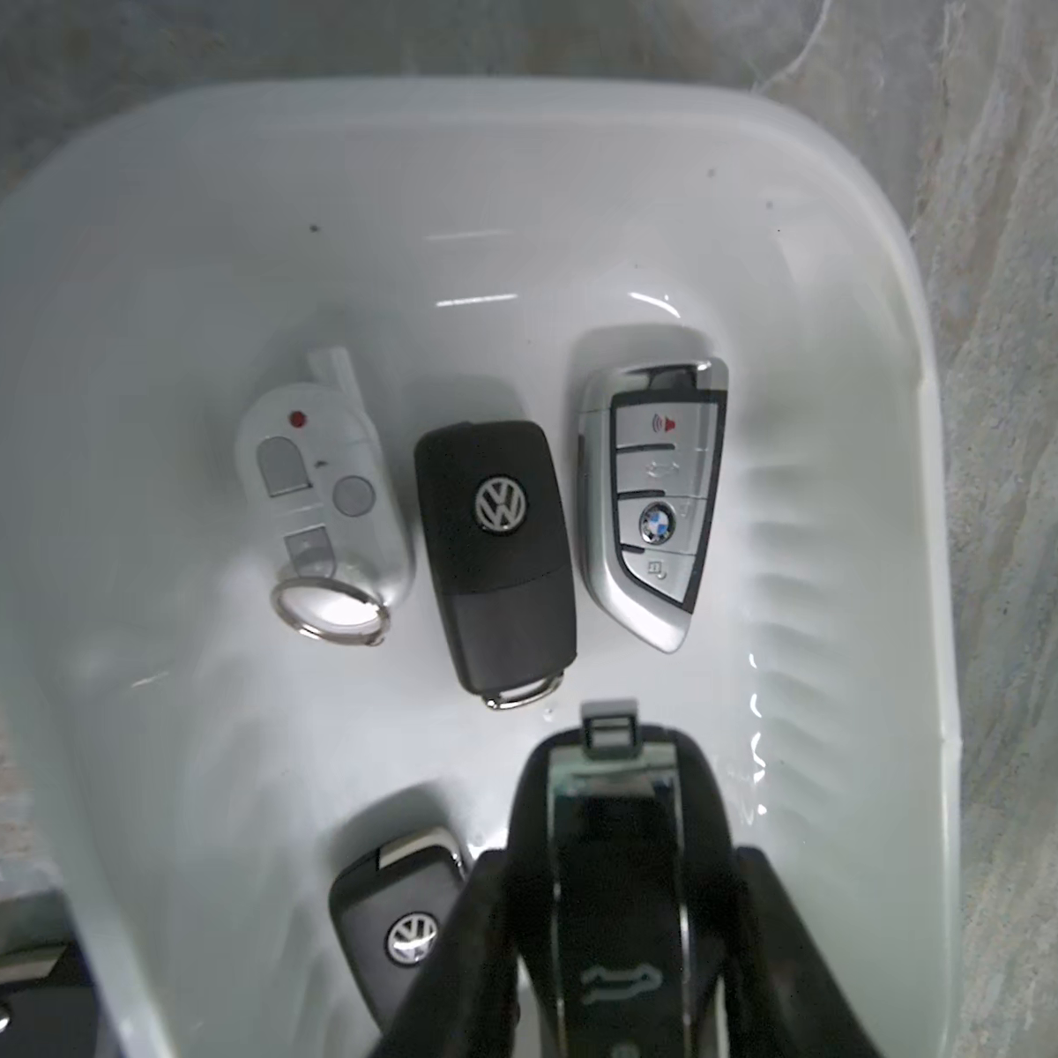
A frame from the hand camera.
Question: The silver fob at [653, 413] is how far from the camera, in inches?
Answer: 6.2 in

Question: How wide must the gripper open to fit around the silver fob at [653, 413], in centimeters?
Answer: 3.6 cm

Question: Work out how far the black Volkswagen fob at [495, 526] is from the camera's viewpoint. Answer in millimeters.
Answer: 144 mm

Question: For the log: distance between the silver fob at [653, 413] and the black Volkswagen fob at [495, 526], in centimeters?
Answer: 5.0 cm

